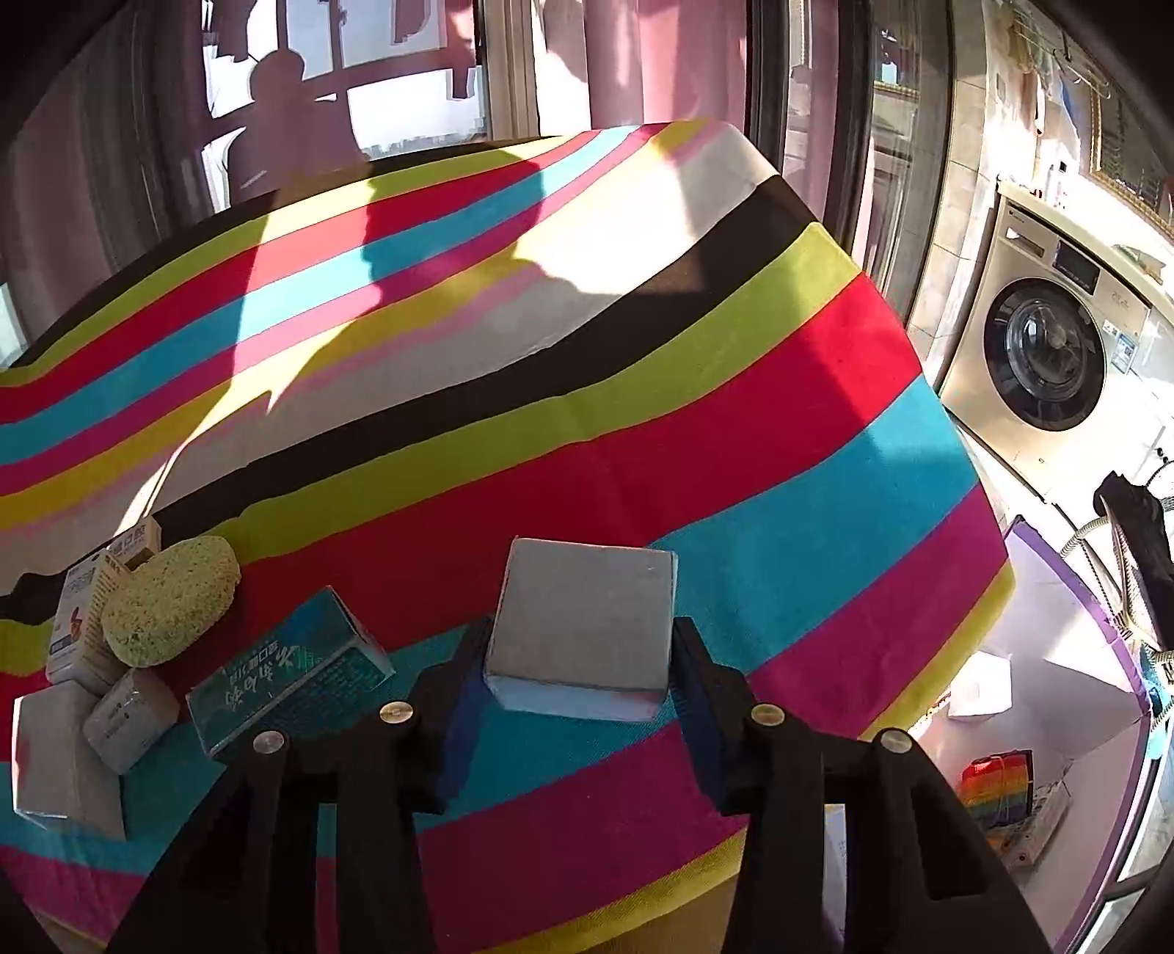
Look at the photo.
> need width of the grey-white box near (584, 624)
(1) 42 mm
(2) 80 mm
(1) 42 mm
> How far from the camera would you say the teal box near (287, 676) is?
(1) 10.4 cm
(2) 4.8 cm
(1) 10.4 cm
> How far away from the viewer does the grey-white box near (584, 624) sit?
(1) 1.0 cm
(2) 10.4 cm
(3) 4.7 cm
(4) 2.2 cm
(2) 10.4 cm
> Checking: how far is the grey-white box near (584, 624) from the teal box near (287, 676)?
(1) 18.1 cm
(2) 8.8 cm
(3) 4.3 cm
(2) 8.8 cm
